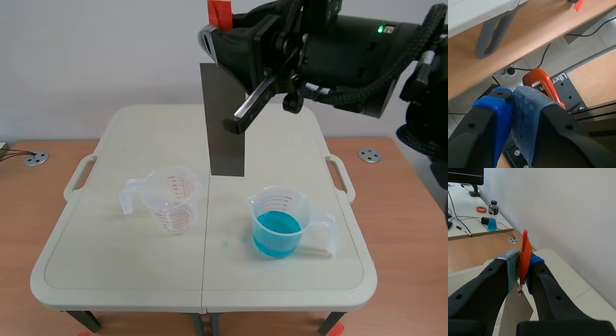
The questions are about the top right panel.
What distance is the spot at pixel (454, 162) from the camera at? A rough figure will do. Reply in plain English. Somewhere near 70 mm.
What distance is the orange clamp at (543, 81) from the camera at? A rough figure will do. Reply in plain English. Somewhere near 502 mm.
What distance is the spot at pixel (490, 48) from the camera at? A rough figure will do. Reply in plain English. Somewhere near 473 mm.
